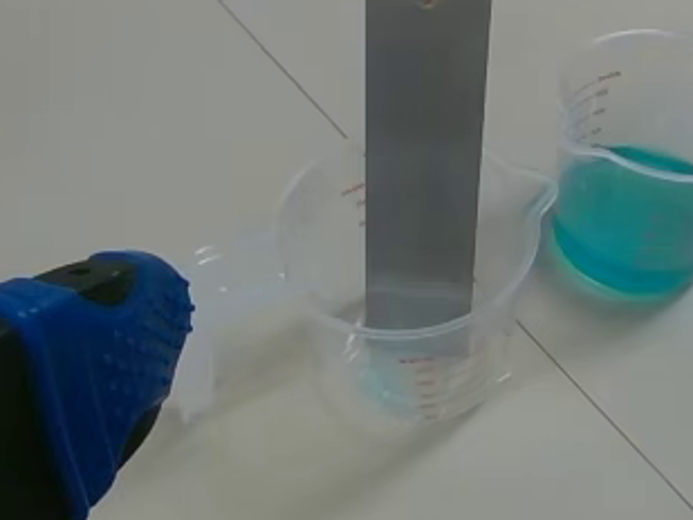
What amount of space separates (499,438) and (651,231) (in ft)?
0.349

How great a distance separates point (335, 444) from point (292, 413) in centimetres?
2.3

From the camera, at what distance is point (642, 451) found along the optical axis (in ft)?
1.108

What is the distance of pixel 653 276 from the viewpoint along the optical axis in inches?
14.78

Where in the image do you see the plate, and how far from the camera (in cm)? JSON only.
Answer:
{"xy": [424, 146], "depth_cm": 32.8}

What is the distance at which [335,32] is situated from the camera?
51.4cm

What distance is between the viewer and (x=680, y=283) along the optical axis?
15.05 inches

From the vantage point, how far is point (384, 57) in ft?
1.040

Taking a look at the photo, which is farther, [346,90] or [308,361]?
[346,90]

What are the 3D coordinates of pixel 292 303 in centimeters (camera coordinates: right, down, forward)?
(-2.3, 1.9, 39.4)

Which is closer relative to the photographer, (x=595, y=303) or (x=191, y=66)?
(x=595, y=303)

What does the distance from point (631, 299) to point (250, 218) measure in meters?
0.183

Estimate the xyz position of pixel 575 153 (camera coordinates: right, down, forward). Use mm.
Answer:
(93, -43, 350)

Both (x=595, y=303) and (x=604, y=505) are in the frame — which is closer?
(x=604, y=505)

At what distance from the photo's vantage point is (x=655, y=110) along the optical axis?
400 millimetres

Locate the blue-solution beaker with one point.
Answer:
(647, 189)

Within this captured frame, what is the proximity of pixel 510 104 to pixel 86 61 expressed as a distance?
235mm

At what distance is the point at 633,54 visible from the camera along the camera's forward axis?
1.264 feet

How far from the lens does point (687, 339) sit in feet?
1.212
